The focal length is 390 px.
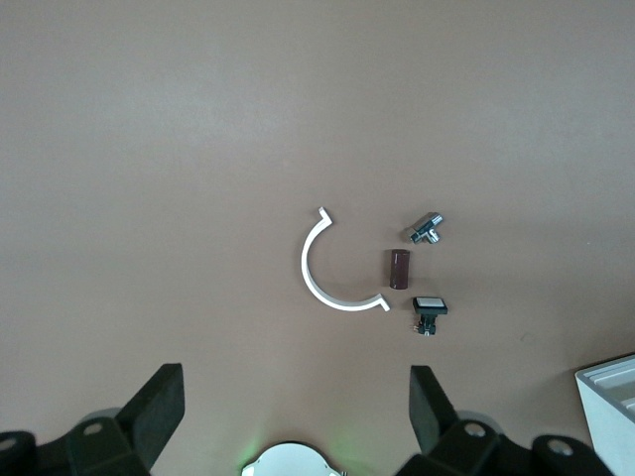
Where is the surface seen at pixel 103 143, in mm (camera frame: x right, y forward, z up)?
(-344, 605, 157)

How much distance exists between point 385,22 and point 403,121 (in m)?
0.143

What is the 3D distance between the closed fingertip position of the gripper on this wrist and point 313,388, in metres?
0.560

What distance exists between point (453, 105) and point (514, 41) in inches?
4.82

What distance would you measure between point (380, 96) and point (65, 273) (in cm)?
59.7

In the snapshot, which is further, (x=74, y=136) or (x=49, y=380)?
(x=49, y=380)

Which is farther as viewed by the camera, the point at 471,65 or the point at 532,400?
the point at 532,400

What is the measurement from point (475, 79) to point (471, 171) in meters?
0.135

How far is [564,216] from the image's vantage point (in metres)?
0.613

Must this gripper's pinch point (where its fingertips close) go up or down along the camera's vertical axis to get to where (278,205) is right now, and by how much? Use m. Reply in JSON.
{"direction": "up", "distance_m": 0.121}

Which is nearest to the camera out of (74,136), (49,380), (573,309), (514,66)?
(514,66)

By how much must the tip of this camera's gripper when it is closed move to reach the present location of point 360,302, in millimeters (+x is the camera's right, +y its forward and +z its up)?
(77, 480, -39)

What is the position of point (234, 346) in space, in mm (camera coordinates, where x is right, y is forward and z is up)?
(-151, 674, -183)

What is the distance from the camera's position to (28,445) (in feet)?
0.318

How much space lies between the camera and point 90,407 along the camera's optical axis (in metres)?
0.706

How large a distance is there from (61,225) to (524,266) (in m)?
0.772

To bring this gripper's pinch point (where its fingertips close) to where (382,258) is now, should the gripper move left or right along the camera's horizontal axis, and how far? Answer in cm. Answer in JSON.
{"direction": "right", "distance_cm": 11.2}

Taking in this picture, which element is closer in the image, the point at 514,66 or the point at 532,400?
the point at 514,66

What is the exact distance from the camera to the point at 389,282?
642 millimetres

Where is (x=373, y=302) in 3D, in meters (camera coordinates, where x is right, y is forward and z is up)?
(0.087, 0.634, -0.100)

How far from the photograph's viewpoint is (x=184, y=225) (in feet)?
2.066

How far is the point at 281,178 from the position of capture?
0.610m

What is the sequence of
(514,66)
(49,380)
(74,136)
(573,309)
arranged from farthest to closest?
(49,380) → (573,309) → (74,136) → (514,66)

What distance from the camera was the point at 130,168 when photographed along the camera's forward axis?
612 mm

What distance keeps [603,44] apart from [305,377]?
2.300 feet

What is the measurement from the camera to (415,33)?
56.1 cm

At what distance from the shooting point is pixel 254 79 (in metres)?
0.579
